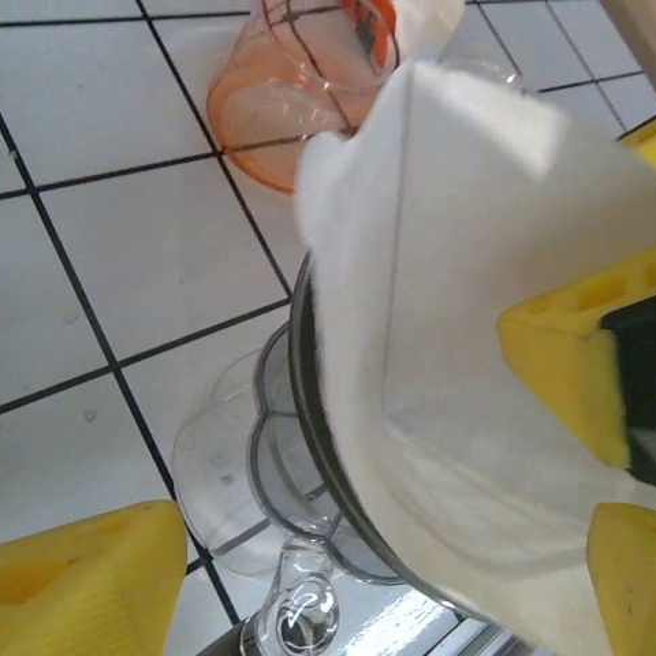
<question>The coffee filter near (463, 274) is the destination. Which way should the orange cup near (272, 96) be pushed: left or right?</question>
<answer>right</answer>
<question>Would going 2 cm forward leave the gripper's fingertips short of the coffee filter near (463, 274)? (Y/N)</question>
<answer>Y</answer>
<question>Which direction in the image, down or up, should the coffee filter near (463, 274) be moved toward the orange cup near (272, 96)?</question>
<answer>up</answer>
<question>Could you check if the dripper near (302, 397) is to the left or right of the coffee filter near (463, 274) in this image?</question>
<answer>left</answer>
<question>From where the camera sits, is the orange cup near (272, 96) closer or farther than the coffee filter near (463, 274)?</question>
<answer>farther</answer>
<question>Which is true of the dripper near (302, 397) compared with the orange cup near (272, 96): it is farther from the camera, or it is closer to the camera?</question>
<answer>closer</answer>
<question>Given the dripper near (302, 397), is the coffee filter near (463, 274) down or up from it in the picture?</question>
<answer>up</answer>
